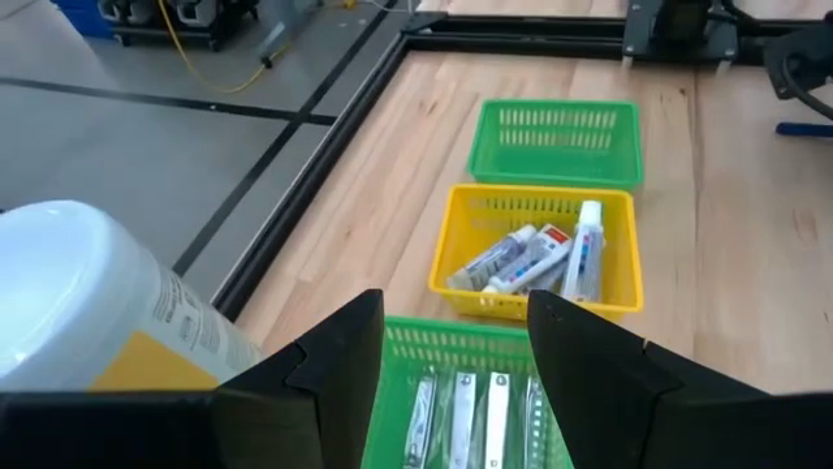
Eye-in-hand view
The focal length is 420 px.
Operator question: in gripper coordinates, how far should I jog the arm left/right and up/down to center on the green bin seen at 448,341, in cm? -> right: 1.0, down: 12.5
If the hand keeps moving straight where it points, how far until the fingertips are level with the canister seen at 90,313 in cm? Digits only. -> 5.1
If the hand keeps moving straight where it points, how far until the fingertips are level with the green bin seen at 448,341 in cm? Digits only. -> 17.3
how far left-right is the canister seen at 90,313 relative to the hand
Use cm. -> left: 14.4
